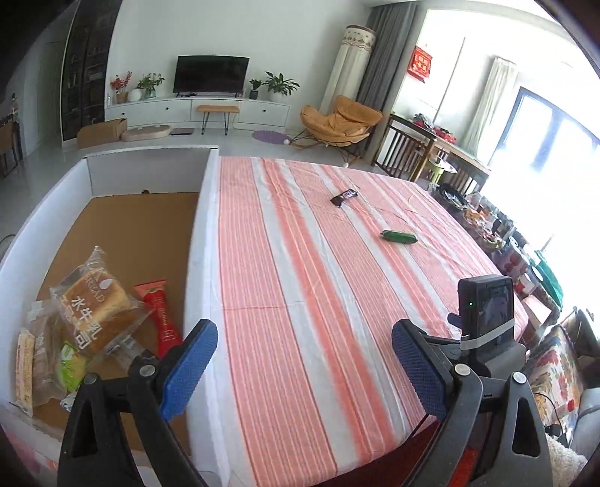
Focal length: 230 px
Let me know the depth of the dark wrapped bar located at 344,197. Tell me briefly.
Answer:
The camera is 52.7 cm from the dark wrapped bar located at 344,197.
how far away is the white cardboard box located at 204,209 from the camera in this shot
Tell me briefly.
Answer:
It's 23.2 cm away.
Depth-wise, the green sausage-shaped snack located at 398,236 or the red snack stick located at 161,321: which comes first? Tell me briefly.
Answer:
The red snack stick, by the look of it.
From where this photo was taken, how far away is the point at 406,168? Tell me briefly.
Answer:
208.1 cm, roughly.
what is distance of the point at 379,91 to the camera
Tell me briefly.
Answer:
207.1 cm or so.
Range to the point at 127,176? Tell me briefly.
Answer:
About 33.7 cm.
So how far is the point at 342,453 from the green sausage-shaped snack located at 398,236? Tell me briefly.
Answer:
Approximately 42.1 cm.
